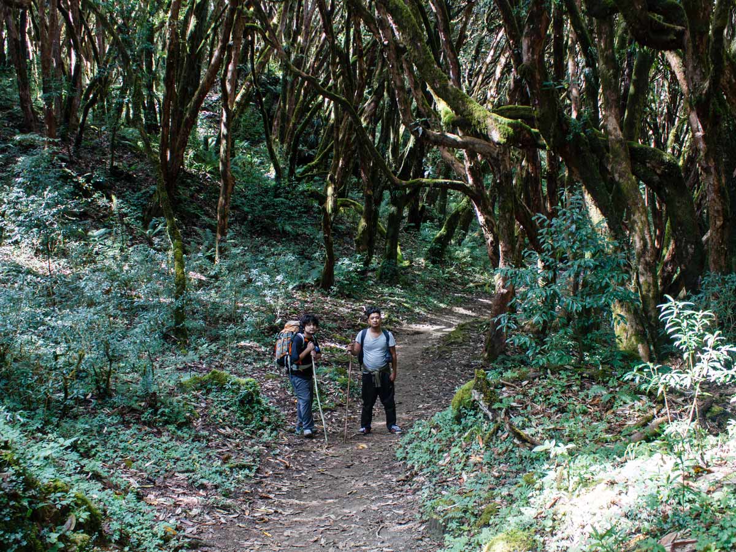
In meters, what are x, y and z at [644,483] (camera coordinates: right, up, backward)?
(1.86, -1.40, -3.71)

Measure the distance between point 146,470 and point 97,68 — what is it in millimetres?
15893

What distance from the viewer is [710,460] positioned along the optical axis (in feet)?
12.5

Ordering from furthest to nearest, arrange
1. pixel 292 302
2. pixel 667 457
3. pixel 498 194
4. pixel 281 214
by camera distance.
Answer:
1. pixel 281 214
2. pixel 292 302
3. pixel 498 194
4. pixel 667 457

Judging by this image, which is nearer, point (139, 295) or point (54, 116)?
point (139, 295)

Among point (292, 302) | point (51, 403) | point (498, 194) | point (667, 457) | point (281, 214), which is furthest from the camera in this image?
point (281, 214)

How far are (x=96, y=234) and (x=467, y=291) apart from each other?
41.1 ft

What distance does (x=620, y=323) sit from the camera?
24.4 feet

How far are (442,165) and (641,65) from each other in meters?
15.8

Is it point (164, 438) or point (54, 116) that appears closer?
point (164, 438)

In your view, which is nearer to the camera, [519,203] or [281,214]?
[519,203]

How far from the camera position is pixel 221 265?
38.9ft

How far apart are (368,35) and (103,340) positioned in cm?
1622

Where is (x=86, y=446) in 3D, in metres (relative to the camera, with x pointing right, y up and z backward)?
(-2.71, -1.64, -5.29)

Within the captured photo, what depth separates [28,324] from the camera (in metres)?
6.52

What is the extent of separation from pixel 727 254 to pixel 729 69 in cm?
264

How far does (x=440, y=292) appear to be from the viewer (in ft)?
61.9

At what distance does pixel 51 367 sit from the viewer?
6.24 m

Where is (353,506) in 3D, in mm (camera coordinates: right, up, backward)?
(-148, -2369, -5633)

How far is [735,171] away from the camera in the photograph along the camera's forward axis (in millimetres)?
8352

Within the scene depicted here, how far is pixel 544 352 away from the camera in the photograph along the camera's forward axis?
7.38m

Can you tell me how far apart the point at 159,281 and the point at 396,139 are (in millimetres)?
11497

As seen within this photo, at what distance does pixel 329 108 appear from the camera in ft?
76.0
